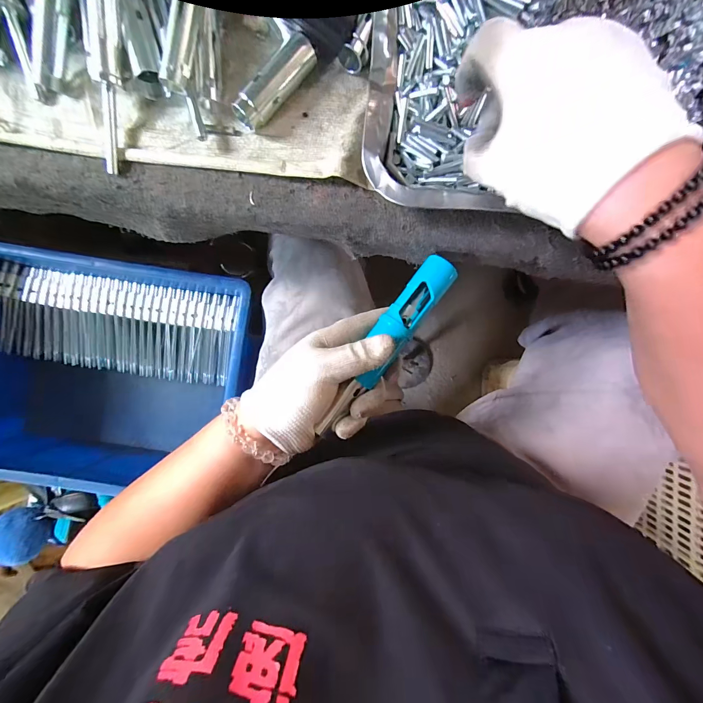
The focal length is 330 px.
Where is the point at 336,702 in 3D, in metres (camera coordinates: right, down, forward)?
(-0.006, 0.138, 0.129)

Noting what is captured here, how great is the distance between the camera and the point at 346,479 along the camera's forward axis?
0.208m

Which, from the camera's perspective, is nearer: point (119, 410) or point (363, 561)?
point (363, 561)

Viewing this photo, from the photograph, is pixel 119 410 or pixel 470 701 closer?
pixel 470 701

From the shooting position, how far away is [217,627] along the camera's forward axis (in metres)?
0.139

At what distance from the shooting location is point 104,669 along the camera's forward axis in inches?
5.68

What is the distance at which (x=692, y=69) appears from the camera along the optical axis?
23.6cm

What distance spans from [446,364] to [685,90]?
2.084 ft

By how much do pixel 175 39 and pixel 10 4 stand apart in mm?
132

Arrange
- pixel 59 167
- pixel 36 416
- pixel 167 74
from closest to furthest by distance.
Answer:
pixel 167 74 → pixel 59 167 → pixel 36 416

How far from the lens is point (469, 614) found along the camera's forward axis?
15.3cm

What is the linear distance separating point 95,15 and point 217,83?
0.081 m

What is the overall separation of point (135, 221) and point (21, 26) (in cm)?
14.5

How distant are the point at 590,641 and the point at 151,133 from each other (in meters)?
0.402

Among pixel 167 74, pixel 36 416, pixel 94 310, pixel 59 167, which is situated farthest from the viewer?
pixel 36 416

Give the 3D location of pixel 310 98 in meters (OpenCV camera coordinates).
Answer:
(-0.032, -0.196, 0.255)

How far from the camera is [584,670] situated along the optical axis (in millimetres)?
131

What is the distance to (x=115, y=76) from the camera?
0.771 feet

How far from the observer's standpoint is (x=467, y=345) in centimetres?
83.5

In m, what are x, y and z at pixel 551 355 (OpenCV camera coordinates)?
(0.295, 0.006, 0.482)

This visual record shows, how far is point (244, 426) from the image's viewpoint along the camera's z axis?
245 millimetres

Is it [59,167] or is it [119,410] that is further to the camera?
[119,410]

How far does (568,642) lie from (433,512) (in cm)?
7.3
